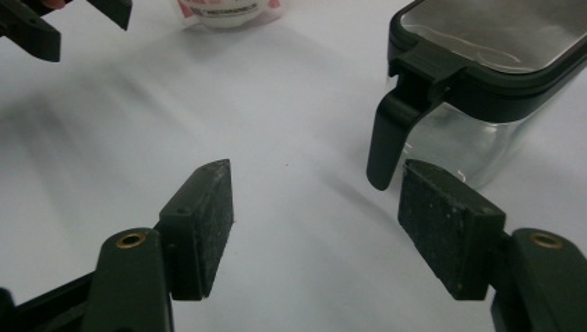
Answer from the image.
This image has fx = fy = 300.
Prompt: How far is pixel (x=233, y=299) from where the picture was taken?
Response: roughly 16.9 cm

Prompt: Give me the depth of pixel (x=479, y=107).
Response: roughly 12.2 cm

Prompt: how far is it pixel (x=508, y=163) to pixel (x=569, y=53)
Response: roughly 8.9 cm

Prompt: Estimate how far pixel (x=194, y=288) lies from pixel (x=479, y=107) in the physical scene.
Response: roughly 12.4 cm

